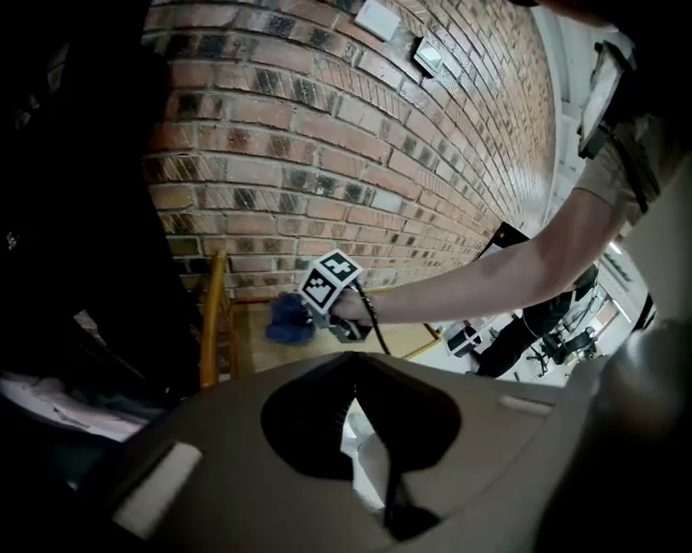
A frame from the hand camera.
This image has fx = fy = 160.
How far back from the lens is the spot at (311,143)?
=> Close to 28.2 centimetres.
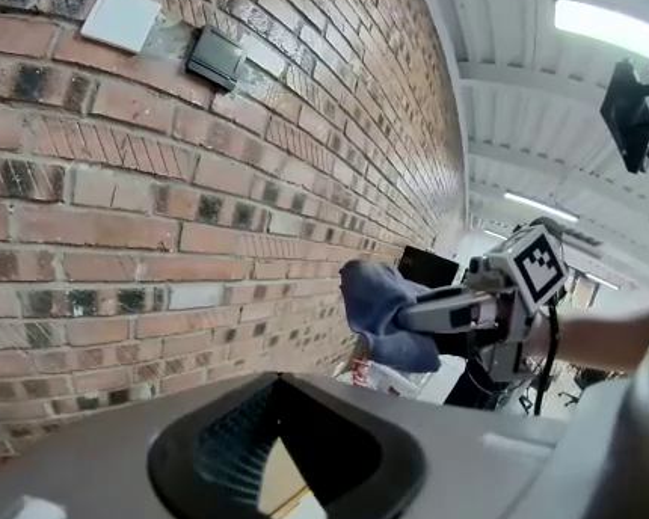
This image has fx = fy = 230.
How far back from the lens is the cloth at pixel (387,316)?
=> Close to 23.5 centimetres.
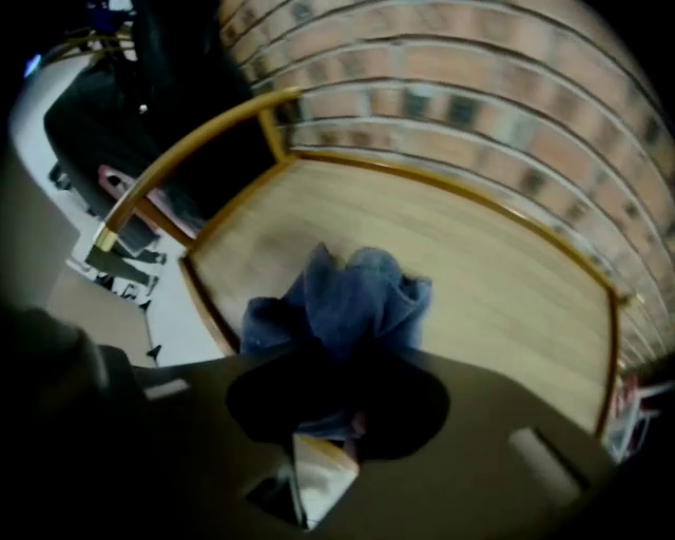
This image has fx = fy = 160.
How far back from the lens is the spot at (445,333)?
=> Close to 10.6 centimetres.
